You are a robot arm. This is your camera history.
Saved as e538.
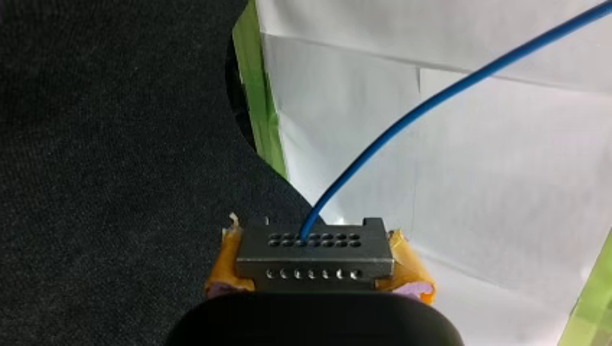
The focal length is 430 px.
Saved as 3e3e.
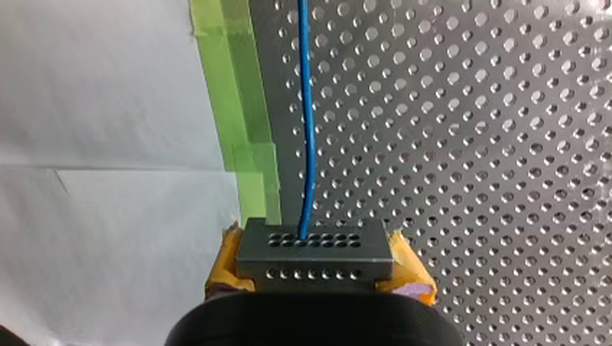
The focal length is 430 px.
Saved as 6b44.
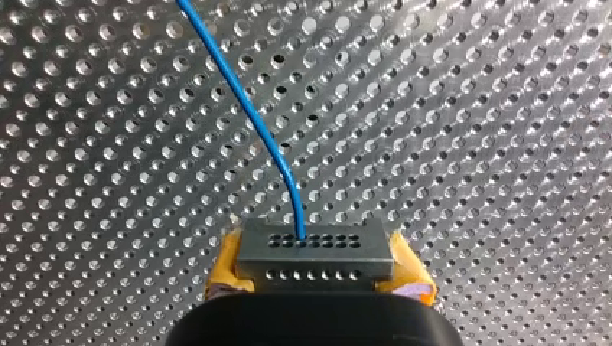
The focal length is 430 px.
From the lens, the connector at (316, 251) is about 11.4 centimeters away.
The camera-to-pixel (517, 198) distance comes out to 32.7 centimeters.
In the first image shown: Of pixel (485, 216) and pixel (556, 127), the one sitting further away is pixel (485, 216).
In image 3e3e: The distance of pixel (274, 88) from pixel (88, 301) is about 35.9 centimeters.
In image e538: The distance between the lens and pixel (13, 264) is 38.2 centimeters.
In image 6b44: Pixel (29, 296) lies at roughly 37.3 centimeters from the camera.
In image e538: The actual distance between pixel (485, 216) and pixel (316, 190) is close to 22.7 centimeters.
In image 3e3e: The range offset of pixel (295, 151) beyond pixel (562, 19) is 7.5 centimeters.
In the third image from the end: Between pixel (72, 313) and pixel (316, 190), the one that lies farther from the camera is pixel (316, 190).
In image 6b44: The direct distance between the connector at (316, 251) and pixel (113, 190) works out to 25.5 centimeters.
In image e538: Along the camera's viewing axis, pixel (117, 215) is 45.3 centimeters out.
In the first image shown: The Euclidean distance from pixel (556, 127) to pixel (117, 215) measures 42.4 centimeters.
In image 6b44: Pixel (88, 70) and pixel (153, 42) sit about 4.8 centimeters from each other.
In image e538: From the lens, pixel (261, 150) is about 61.3 centimeters away.
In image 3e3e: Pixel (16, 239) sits 50.2 centimeters from the camera.
